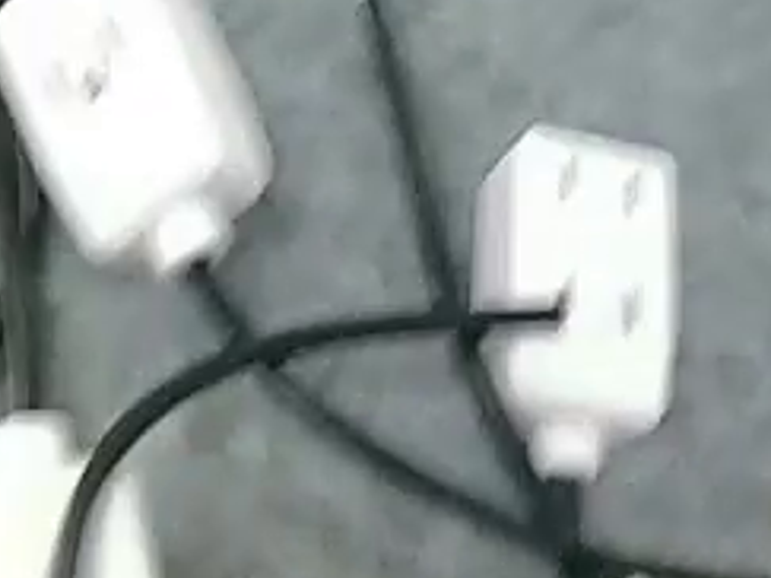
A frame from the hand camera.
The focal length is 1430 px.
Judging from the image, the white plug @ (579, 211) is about 60 mm long.
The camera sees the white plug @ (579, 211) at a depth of 240 mm.
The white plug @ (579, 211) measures 33 mm across.
